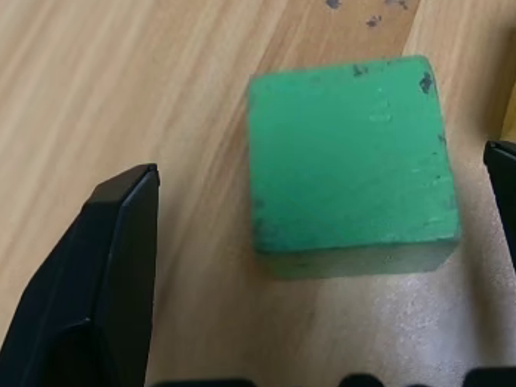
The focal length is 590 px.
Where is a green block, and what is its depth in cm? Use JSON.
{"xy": [349, 165], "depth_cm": 12.2}
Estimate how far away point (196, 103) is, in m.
0.173
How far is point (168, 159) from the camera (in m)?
0.168
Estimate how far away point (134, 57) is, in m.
0.183
